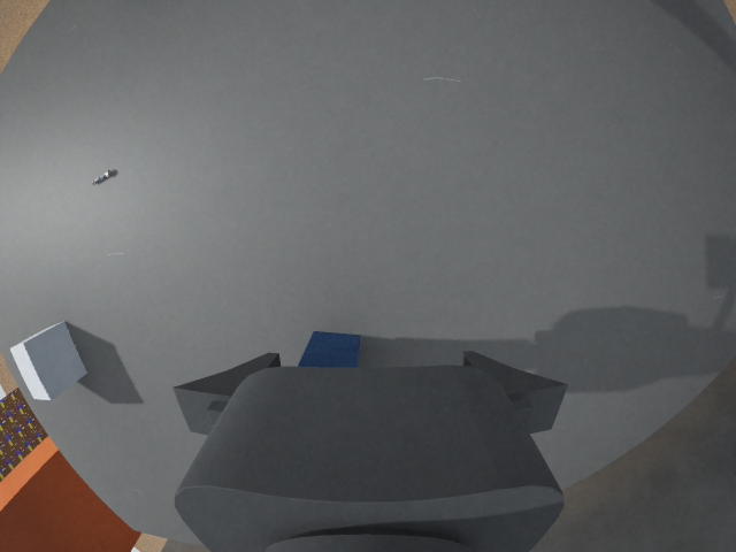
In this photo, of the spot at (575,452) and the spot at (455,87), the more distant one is the spot at (575,452).
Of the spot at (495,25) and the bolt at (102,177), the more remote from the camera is the bolt at (102,177).
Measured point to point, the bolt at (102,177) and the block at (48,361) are one hundred seventy-three millimetres apart.
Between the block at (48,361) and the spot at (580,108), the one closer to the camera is the spot at (580,108).
